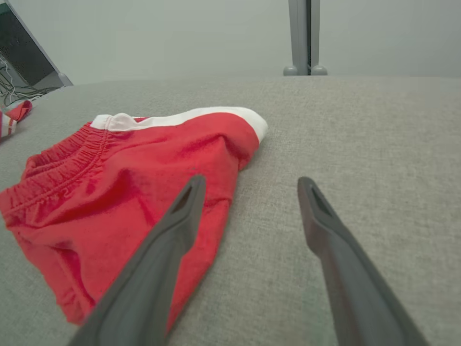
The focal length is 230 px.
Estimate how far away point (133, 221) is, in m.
0.14
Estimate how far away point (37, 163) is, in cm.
16.8
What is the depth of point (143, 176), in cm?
14.3
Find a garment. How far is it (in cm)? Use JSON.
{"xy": [90, 198], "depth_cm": 14.4}
